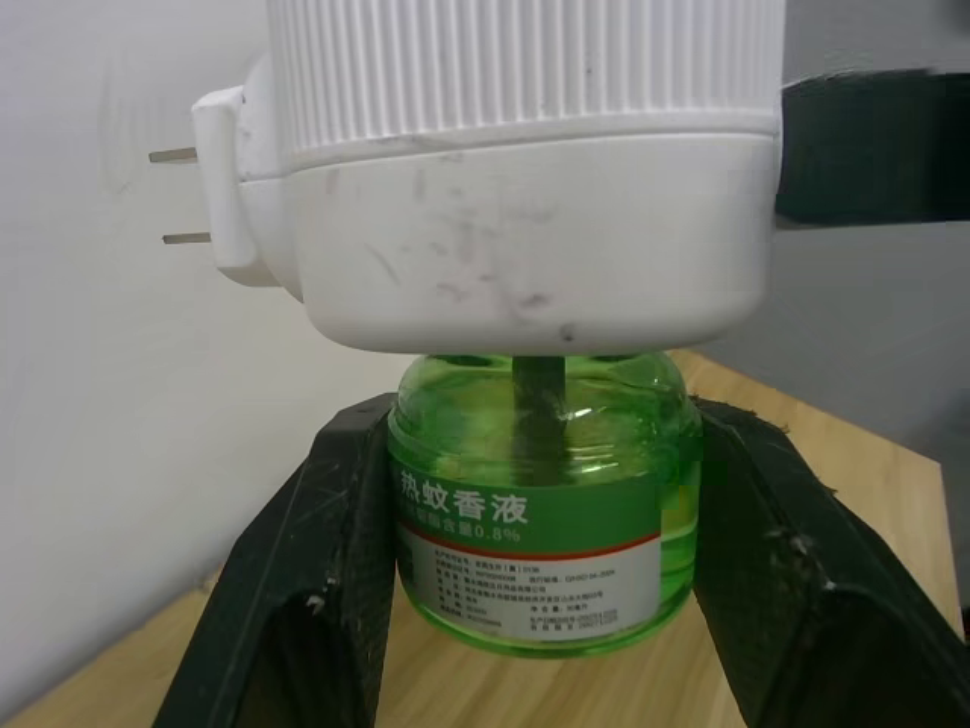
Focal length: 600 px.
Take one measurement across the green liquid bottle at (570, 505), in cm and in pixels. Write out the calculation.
True span ≈ 3.7 cm
Edge pixels: (395, 508), (697, 503)
Span in pixels = √((697 − 395)² + (508 − 503)²) = 302 px
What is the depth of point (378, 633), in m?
0.069
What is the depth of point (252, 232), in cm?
7.0
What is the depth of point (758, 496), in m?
0.065
